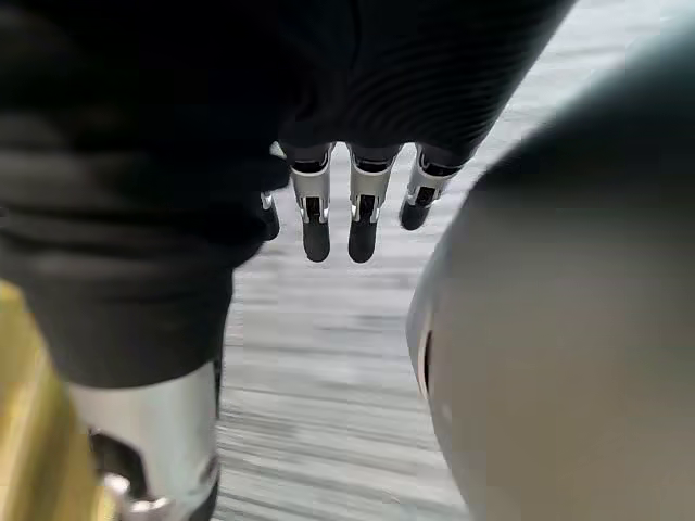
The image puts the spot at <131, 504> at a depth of 6.1 cm.
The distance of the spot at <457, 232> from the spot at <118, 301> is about 11.9 cm.
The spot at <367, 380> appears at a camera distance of 59.3 cm.
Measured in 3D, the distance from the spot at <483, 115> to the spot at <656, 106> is 6.6 cm.
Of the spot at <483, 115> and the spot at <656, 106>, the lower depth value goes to the spot at <483, 115>.
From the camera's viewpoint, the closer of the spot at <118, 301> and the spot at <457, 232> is the spot at <118, 301>.
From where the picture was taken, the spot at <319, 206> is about 13.3 cm away.
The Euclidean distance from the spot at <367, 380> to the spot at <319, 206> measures 51.4 cm.
